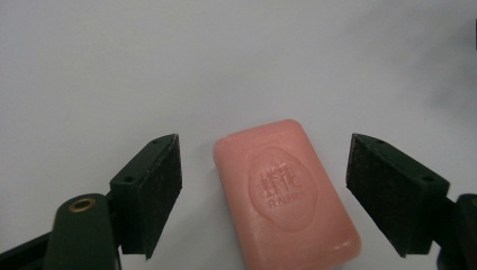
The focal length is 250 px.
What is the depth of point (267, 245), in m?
0.108
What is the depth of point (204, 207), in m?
0.141
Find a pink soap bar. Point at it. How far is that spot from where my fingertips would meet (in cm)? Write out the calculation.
Where the fingertips would meet: at (259, 151), depth ≈ 11.4 cm
Pink soap bar: at (295, 228), depth ≈ 11.1 cm
Forward = object depth − fingertip depth = 11.1 − 11.4 = -0.3 cm
Right of the fingertips ≈ 1.6 cm
Down from the fingertips ≈ 3.5 cm
Distance = √(forward² + right² + down²) = √((-0.3)² + 1.6² + 3.5²) = 3.9 cm
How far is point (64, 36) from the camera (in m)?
0.220
